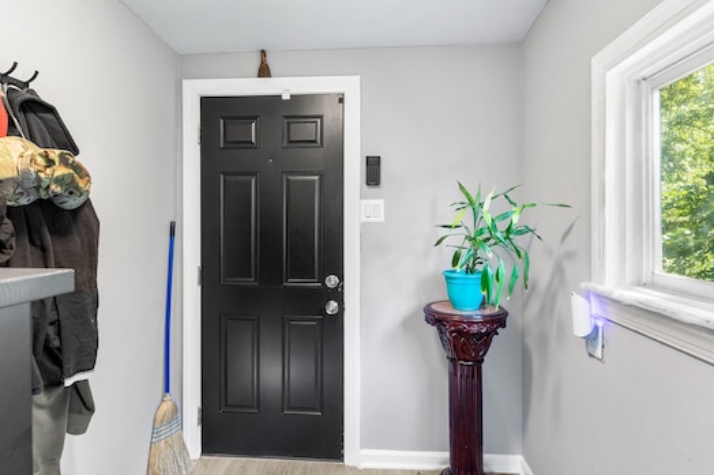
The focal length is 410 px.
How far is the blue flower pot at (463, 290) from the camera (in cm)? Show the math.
Opposite edges: (463, 270), (463, 311)
Physical size ≈ 19.0 cm
Size in the image = 311 - 270 = 41 px
Distance = focal length · physical size / size in the image = 410 · 19.0 / 41 = 190.0 cm
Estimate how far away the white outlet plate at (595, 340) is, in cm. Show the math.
Opposite edges: (595, 323), (597, 360)
Physical size ≈ 12.8 cm
Size in the image = √((597 - 595)² + (360 - 323)²) = 37 px
Distance = focal length · physical size / size in the image = 410 · 12.8 / 37 = 141.8 cm
